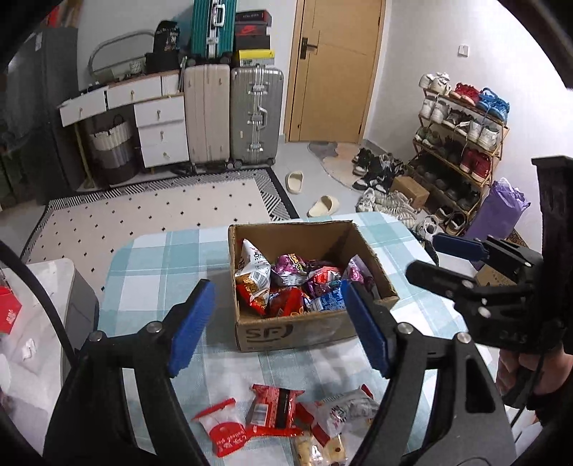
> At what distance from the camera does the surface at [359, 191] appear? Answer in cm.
173.6
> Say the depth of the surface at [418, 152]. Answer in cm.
176.3
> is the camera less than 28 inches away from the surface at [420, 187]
No
